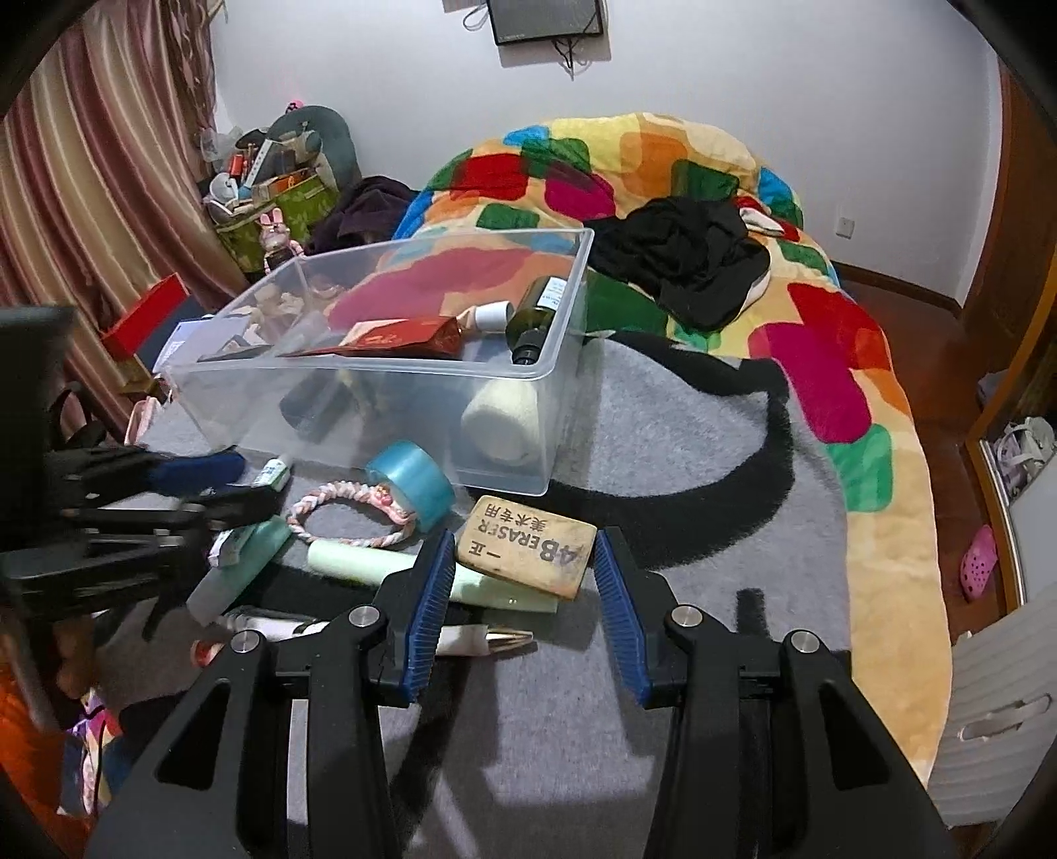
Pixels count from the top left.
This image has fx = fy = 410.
If the pale green tube swapped spots with whatever lies at the centre of the frame, would the centre item head left or right?
left

Would a small pan to the right move the pale green tube closer to the edge of the picture?
yes

